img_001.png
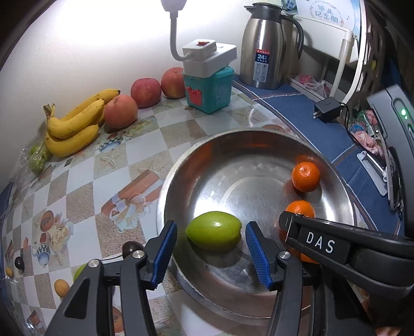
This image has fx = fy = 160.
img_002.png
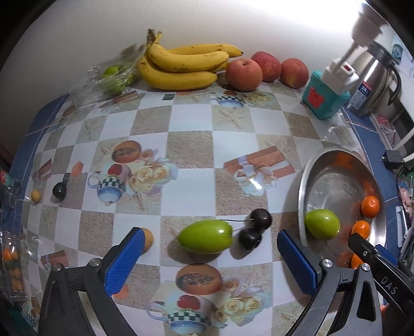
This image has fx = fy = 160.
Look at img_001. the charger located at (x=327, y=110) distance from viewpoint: 26.3 centimetres.
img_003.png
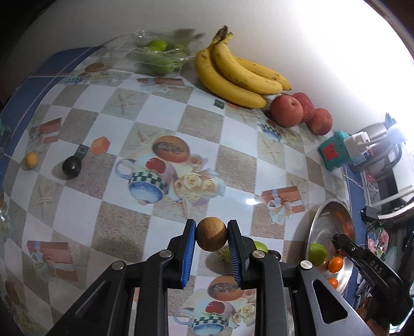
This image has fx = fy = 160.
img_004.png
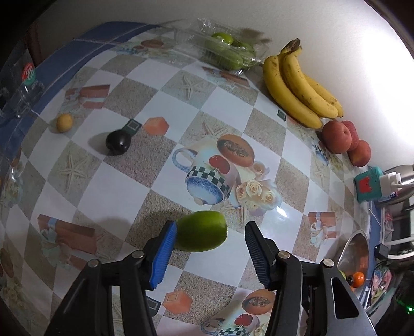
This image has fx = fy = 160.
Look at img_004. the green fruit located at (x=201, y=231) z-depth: 12.4 centimetres.
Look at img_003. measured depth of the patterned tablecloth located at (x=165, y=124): 21.8 centimetres.
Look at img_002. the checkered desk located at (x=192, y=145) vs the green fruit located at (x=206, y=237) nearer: The green fruit.
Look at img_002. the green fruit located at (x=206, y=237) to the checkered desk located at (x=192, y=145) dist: 12.8 centimetres.
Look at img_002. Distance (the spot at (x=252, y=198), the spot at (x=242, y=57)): 33.5 centimetres.
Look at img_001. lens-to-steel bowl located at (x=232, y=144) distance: 21.1 centimetres.
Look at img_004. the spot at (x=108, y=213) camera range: 13.6 centimetres.
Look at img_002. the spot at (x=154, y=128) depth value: 22.9 centimetres.
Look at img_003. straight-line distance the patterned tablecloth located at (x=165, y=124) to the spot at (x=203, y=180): 10.1 centimetres.
